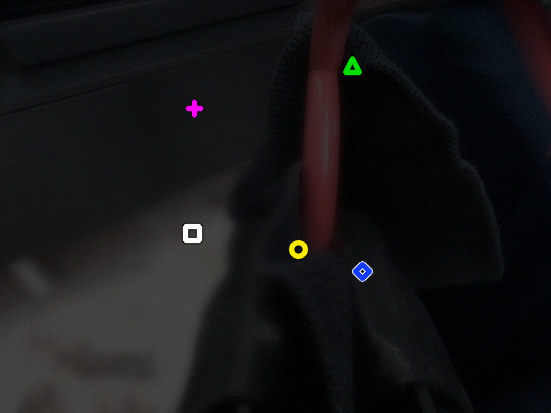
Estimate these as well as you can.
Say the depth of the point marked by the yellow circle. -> 0.069 meters
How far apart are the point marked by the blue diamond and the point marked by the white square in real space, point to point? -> 1.059 meters
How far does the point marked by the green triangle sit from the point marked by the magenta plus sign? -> 0.798 meters
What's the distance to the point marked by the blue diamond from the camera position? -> 0.062 meters
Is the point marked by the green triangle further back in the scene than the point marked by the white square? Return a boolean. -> false
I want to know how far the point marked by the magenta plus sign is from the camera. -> 0.818 meters
